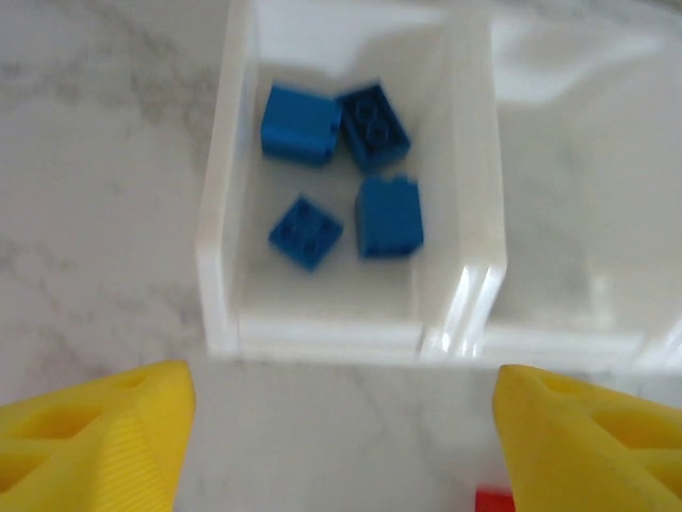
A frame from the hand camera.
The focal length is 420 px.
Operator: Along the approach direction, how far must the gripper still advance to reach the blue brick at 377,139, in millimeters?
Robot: Roughly 185 millimeters.
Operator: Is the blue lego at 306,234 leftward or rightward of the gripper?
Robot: Looks like left.
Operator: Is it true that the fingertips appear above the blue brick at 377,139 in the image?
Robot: No.
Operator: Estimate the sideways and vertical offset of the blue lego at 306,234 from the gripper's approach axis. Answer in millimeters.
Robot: Go 22 millimeters to the left and 32 millimeters down.
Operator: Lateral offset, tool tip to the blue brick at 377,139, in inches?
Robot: Approximately 0.7 inches to the right.
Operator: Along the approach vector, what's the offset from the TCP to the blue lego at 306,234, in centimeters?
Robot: 13.9 centimeters more.
